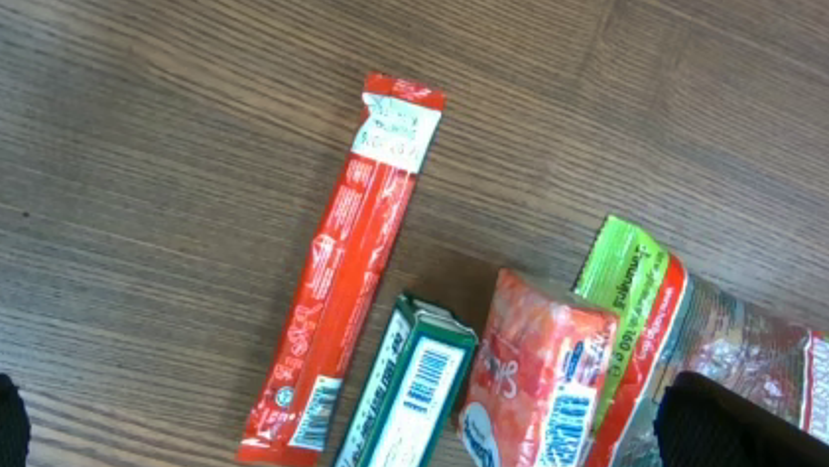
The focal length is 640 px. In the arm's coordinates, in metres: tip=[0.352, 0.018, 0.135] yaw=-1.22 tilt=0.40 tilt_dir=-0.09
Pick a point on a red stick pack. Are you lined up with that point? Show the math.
Red stick pack: pixel (351, 247)
Spot straight below the gripper: (273, 234)
Offset right in the picture ≈ 0.028 m
Offset up in the picture ≈ -0.004 m
Picture right, in the arm's axes = (cos(yaw), sin(yaw)) = (cos(-1.22), sin(-1.22)) = (0.344, -0.939)
Picture up, in the arm's axes = (-sin(yaw), cos(yaw)) = (0.939, 0.344)
Move = offset right · picture right + offset up · picture up = 0.028 · (0.344, -0.939) + (-0.004) · (0.939, 0.344) = (0.006, -0.028) m
New position = tip + move = (0.352, 0.018) + (0.006, -0.028) = (0.358, -0.010) m
Length of the move = √(0.006² + (-0.028)²) = 0.029 m
Lined up (within 0.02 m)? 0.029 ≥ 0.02, so no
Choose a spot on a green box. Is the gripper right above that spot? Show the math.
Green box: pixel (420, 367)
Spot straight below the gripper: (273, 234)
Offset right in the picture ≈ 0.048 m
Offset up in the picture ≈ -0.043 m
Picture right, in the arm's axes = (cos(yaw), sin(yaw)) = (cos(-1.22), sin(-1.22)) = (0.344, -0.939)
Picture up, in the arm's axes = (-sin(yaw), cos(yaw)) = (0.939, 0.344)
Move = offset right · picture right + offset up · picture up = 0.048 · (0.344, -0.939) + (-0.043) · (0.939, 0.344) = (-0.024, -0.060) m
New position = tip + move = (0.352, 0.018) + (-0.024, -0.060) = (0.328, -0.042) m
Length of the move = √((-0.024)² + (-0.060)²) = 0.065 m
Lined up (within 0.02 m)? 0.065 ≥ 0.02, so no
